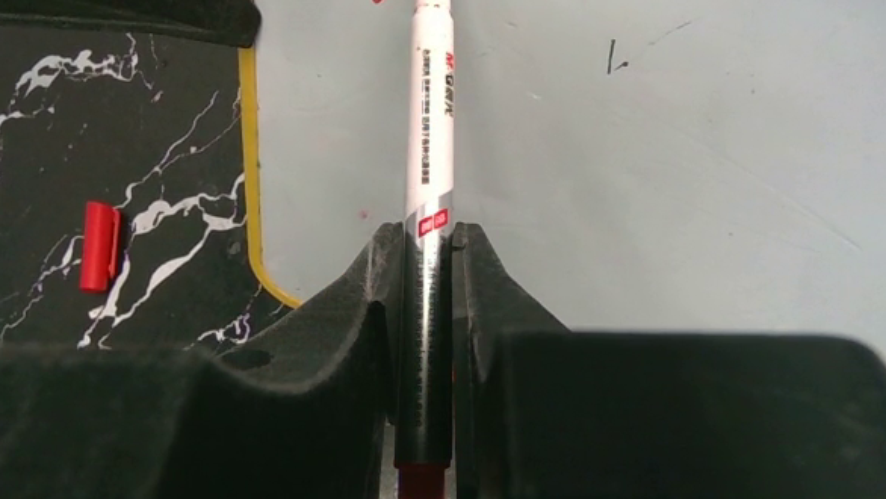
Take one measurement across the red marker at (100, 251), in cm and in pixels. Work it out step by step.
Actual span ≈ 4.1 cm
Edges: (97, 292), (104, 203)
Span in the image = √((104 − 97)² + (292 − 203)²) = 89 px
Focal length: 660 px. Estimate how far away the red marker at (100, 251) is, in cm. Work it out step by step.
Depth = focal length × actual span ÷ span in the image = 660 × 4.1 ÷ 89 = 30.4 cm
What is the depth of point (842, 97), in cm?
14.9
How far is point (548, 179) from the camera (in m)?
0.192
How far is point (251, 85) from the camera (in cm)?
21.6
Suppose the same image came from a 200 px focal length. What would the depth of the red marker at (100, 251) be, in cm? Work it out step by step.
Depth = focal length × actual span ÷ span in the image = 200 × 4.1 ÷ 89 = 9.2 cm
